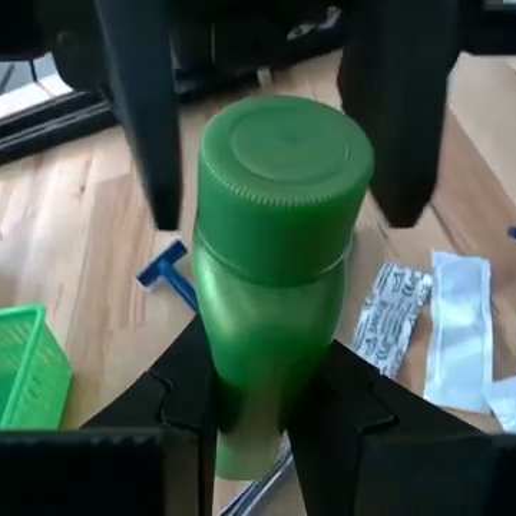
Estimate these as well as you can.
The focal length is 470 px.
Input: To get the blue razor at pixel column 165, row 273 out of the picture by the longest sideways route, do I slide it left or right?
Output: right
Input: With sorted(objs, key=lambda o: -o.x), would the blue razor at pixel column 165, row 273 appear after or before a detection at the image's centre column?
Output: after
Input: Would a depth camera at this viewpoint give the small green bottle at pixel column 275, row 273 a lesser depth reading than the blue razor at pixel column 165, row 273?
Output: yes
Input: Would a depth camera at this viewpoint give the blue razor at pixel column 165, row 273 a lesser depth reading than the small green bottle at pixel column 275, row 273?
Output: no
